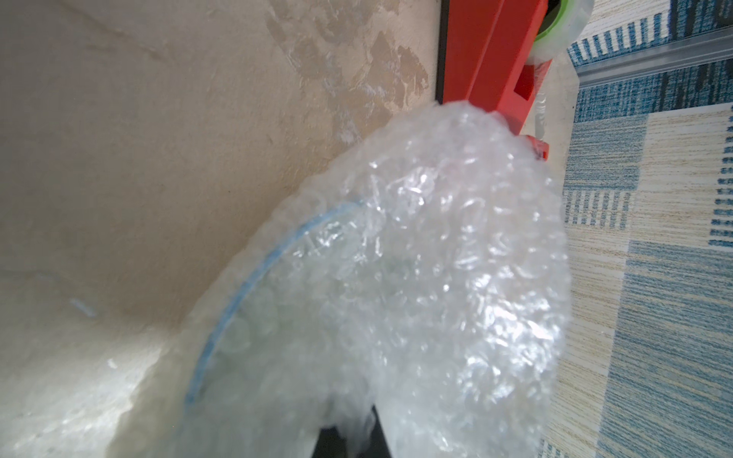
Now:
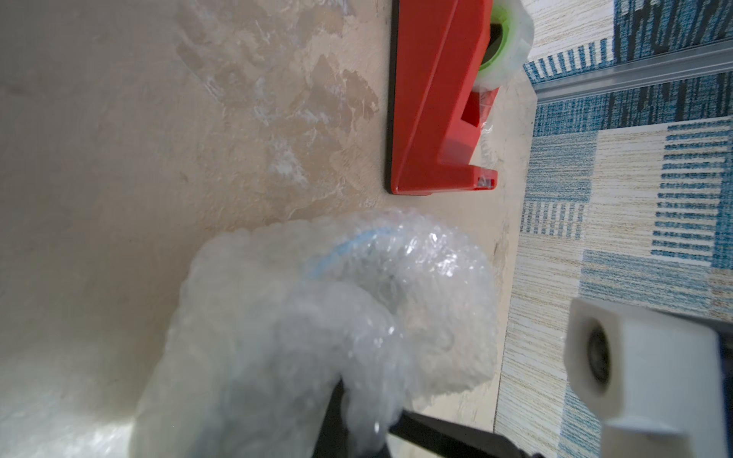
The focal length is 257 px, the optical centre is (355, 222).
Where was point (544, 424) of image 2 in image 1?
[582, 420]
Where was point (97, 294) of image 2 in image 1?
[204, 236]
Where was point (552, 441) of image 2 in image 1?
[590, 439]
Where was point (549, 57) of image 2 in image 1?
[594, 37]
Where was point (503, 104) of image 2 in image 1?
[546, 86]
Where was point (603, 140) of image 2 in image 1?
[654, 124]
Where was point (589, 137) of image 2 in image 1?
[637, 121]
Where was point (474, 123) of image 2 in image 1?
[526, 96]
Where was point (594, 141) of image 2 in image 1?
[644, 125]
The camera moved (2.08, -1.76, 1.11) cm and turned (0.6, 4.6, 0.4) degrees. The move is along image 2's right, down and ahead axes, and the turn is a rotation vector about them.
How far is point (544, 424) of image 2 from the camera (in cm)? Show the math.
In image 1: (582, 420)
Lens distortion: small, but non-square pixels can throw off triangulation
Depth ≈ 54.4 cm
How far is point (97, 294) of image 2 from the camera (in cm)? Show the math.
In image 1: (204, 236)
Lens distortion: small
Without the rotation = (204, 236) rotated by (-0.6, -4.6, -0.4) degrees = (175, 241)
Parallax in x = 175 - 97 = 78 px
Pixels from centre = 175 - 355 = -180 px
Depth = (focal length · move right - pixels from centre · move ahead) / parallax = (257 · 2.08 - (-180) · 1.11) / 78 = (534.56 - (-199.8)) / 78 = 734.36 / 78 = 9.4 cm
